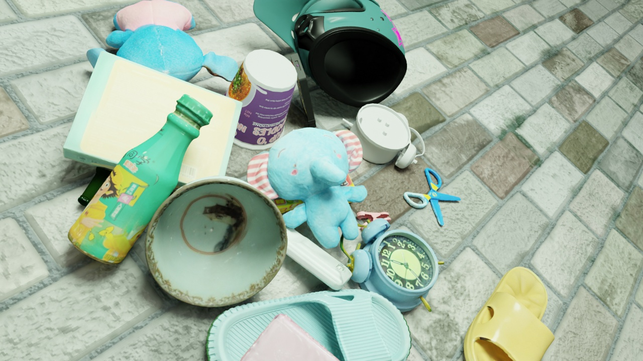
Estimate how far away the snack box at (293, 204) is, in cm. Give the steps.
Endpoints: (277, 207), (350, 178)
Real size ≈ 12.5 cm
Size in pixels = sqrt((350 - 277)^2 + (207 - 178)^2) = 79 px
Focal length ≈ 460 px
Distance from the camera = focal length * real size / size in pixels = 460 * 12.5 / 79 = 72.8 cm
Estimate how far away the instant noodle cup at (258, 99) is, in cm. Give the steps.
Endpoints: (272, 50), (244, 147)
Real size ≈ 15.9 cm
Size in pixels = sqrt((272 - 244)^2 + (147 - 50)^2) = 101 px
Distance from the camera = focal length * real size / size in pixels = 460 * 15.9 / 101 = 72.4 cm
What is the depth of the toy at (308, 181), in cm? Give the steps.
Endpoints: (327, 130), (327, 248)
Real size ≈ 16.8 cm
Size in pixels = 248 - 130 = 118 px
Distance from the camera = focal length * real size / size in pixels = 460 * 16.8 / 118 = 65.5 cm
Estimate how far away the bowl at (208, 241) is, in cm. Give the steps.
Endpoints: (145, 241), (288, 241)
Real size ≈ 17.6 cm
Size in pixels = 288 - 145 = 143 px
Distance from the camera = focal length * real size / size in pixels = 460 * 17.6 / 143 = 56.6 cm
